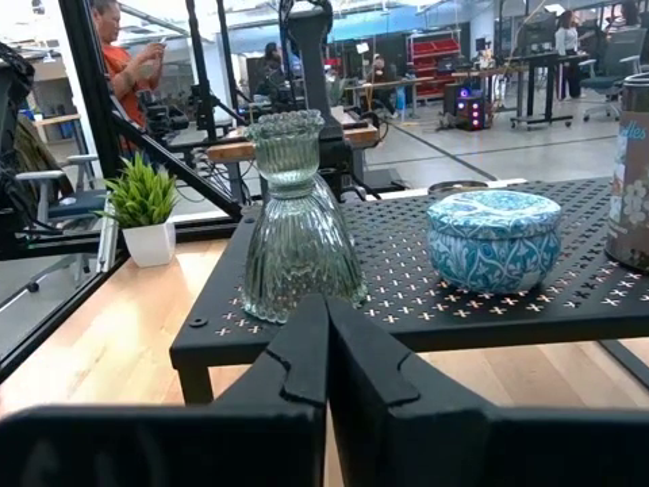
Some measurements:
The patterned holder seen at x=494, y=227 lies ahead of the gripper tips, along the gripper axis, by 8.6 cm.
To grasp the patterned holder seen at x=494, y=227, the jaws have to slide right.
